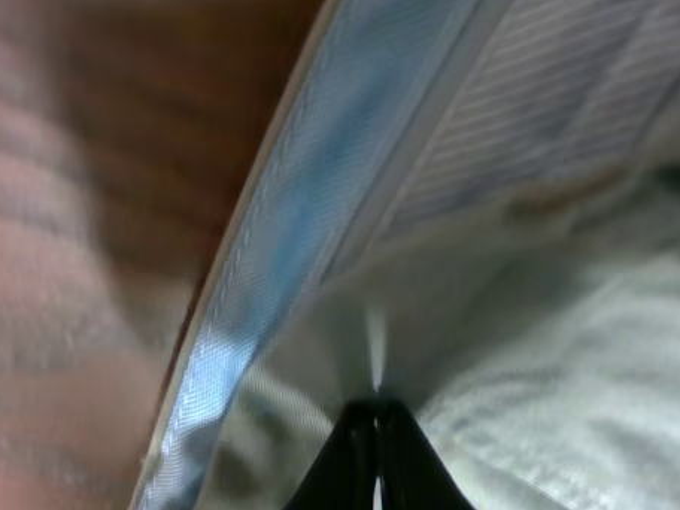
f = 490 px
Say which is more distant from the camera: pixel x=32, y=158 or pixel x=636, y=440.
Pixel x=636, y=440.
I'd like the distance from the camera to pixel x=556, y=96. Answer in mm. No need to be exact. Say it as you would aloud.
Sixty-three millimetres.
Work out how far pixel x=61, y=449 is from the camera's viewpoint. Answer in mm. No need to be exact. Say it as you would aloud.
Ninety-seven millimetres.
How far off is pixel x=501, y=431 from whoever took this picture? Answer in mm. No need to be exact. Say it as you would aloud.
Ninety-seven millimetres.
What's the depth of pixel x=392, y=51 in this frame? Answer in mm. No need to be exact. Say it as you would aloud.
Sixty millimetres.
Depth of pixel x=73, y=454 from the viewer? Answer in mm. No need to be exact. Say it as you would aloud.
Ninety-eight millimetres.
Based on this photo, what's the distance between pixel x=636, y=440 and pixel x=61, y=449? Answer in mm. No need to be exact. Say it as you would aloud.
One hundred seventeen millimetres.
Calculate the distance from pixel x=556, y=96 to pixel x=32, y=158. Answer in mm. No need to be exact. Say it as you would aloud.
Seventy millimetres.
